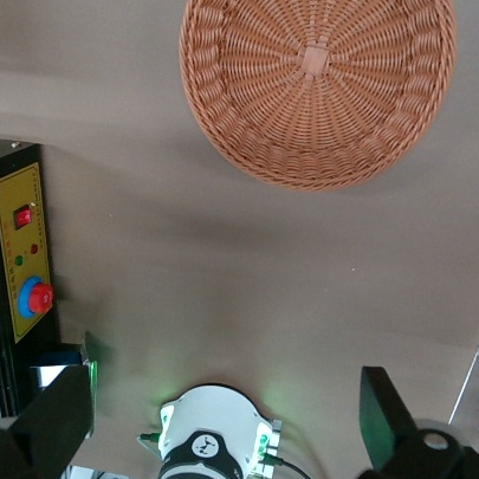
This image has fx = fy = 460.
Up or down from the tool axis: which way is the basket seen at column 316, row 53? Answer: Move up.
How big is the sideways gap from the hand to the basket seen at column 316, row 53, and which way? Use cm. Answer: 7.5 cm right, more or less.
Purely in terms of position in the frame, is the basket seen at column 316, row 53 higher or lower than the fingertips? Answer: In the frame, the basket seen at column 316, row 53 appears higher than the fingertips.
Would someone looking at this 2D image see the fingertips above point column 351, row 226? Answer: No.
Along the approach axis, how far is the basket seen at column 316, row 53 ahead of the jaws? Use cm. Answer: It's 39.8 cm.
